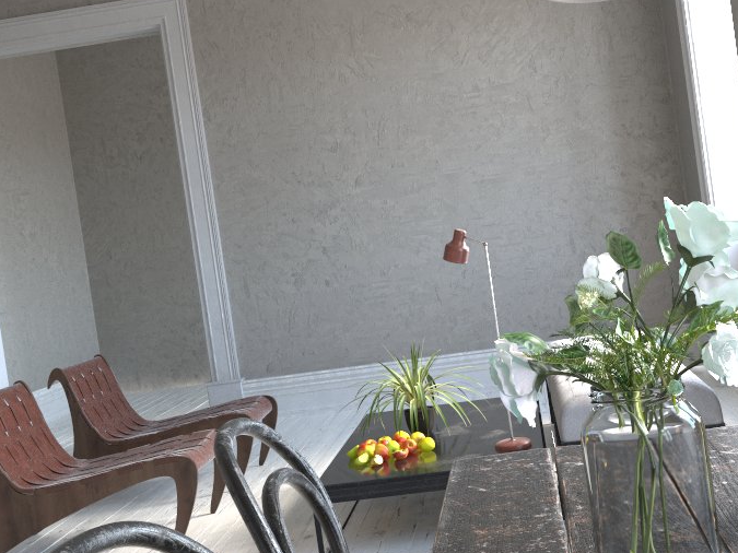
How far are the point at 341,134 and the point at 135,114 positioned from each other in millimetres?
3353

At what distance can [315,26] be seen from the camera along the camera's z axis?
654 cm

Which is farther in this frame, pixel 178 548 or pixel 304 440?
pixel 304 440

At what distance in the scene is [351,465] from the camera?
147 inches

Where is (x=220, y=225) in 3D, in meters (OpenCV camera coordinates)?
(-1.01, -0.35, 6.72)

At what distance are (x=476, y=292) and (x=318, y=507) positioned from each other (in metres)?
5.06

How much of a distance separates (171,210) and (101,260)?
83 cm

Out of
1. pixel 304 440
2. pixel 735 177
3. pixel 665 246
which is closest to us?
pixel 665 246

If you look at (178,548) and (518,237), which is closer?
(178,548)

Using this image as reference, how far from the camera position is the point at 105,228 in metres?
9.30

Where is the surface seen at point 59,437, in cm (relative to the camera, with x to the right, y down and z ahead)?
(-226, 118, 732)

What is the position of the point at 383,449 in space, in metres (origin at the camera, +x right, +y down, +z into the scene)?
(0.06, 0.66, 3.70)

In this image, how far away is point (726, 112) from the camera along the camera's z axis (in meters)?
5.36

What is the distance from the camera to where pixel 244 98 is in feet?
21.8

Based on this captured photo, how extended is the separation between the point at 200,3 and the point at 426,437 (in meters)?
4.05

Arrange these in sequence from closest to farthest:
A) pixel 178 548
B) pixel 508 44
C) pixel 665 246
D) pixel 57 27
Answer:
pixel 178 548 → pixel 665 246 → pixel 508 44 → pixel 57 27

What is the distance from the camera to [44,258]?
8558 millimetres

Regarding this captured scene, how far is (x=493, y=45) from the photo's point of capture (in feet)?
20.9

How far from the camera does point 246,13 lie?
6601mm

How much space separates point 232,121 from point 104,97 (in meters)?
3.05

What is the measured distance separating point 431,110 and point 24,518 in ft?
12.0

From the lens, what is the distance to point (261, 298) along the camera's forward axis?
22.0 ft

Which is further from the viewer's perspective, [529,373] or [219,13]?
[219,13]
